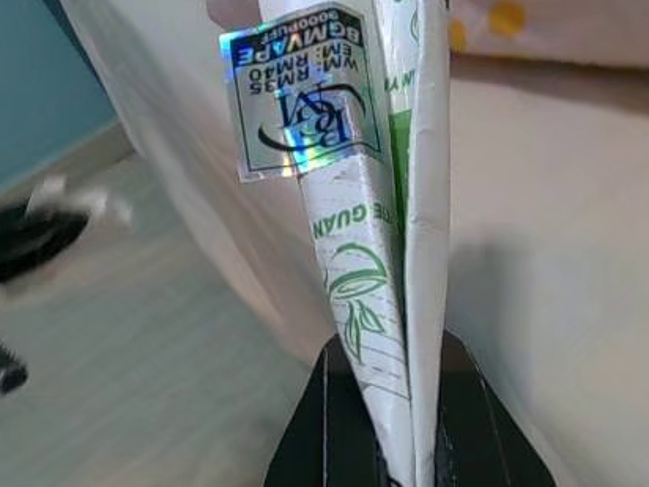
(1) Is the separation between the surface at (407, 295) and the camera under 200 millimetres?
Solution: Yes.
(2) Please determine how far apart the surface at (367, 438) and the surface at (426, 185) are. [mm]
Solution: 33 millimetres.
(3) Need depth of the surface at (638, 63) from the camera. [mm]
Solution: 194 millimetres.
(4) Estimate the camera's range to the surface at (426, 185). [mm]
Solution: 82 millimetres.
